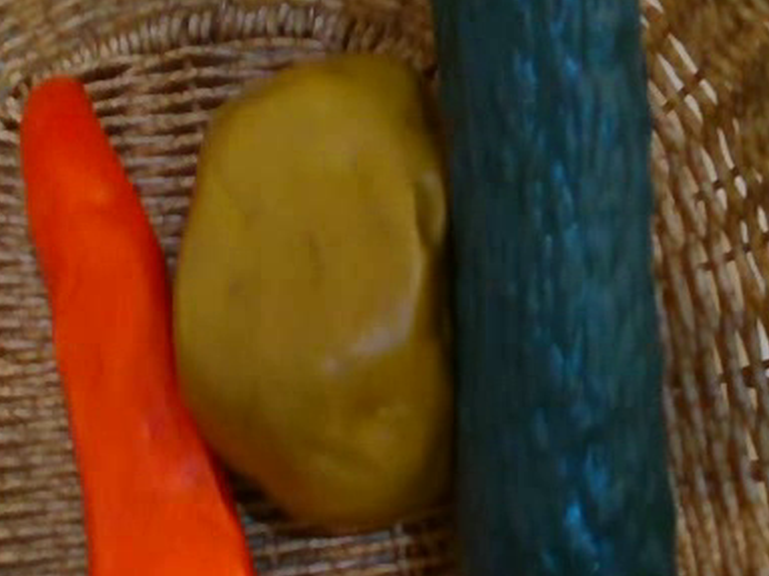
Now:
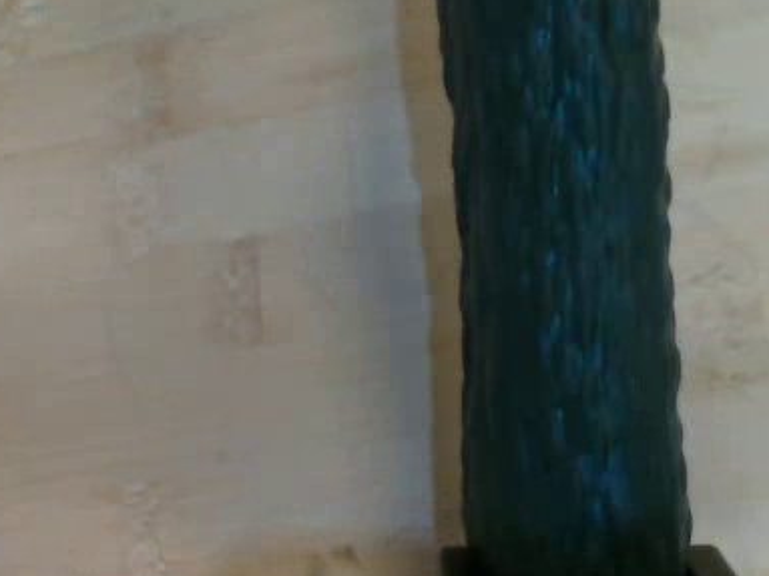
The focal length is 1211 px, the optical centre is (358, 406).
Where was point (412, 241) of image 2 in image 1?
out of view
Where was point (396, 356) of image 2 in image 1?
out of view
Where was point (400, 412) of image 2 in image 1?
out of view
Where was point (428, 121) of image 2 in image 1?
out of view
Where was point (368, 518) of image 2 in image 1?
out of view
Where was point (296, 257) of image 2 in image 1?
out of view
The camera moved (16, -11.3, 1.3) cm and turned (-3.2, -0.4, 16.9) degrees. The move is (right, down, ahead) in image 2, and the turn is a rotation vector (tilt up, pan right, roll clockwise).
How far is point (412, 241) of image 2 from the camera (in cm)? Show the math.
In image 1: out of view, so can't triangulate
Depth ~ 24.9 cm
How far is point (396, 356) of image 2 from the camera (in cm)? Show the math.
In image 1: out of view, so can't triangulate
Depth ~ 24.7 cm
